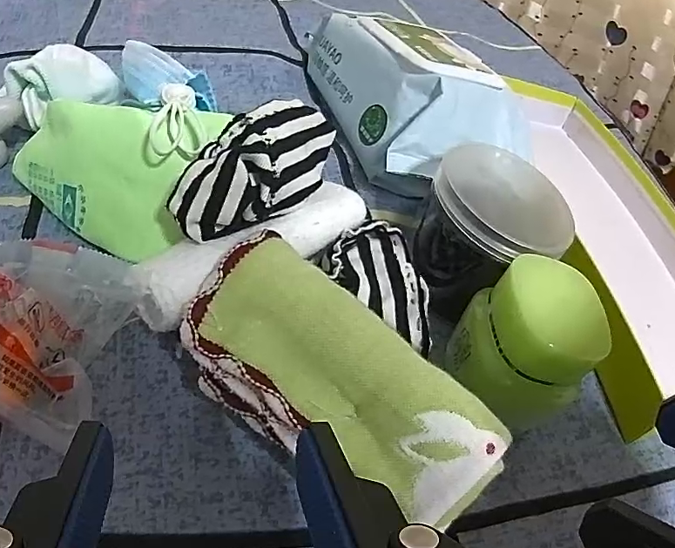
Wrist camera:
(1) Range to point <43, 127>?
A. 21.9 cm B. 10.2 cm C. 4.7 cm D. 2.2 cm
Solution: A.
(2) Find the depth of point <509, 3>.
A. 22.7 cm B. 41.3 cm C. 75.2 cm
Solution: C.
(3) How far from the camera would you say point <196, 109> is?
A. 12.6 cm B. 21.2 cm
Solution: B.
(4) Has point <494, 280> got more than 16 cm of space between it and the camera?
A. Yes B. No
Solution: A.
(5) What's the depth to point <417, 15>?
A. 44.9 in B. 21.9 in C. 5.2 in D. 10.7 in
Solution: B.
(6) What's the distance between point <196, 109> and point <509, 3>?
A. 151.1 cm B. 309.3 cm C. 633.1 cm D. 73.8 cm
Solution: D.
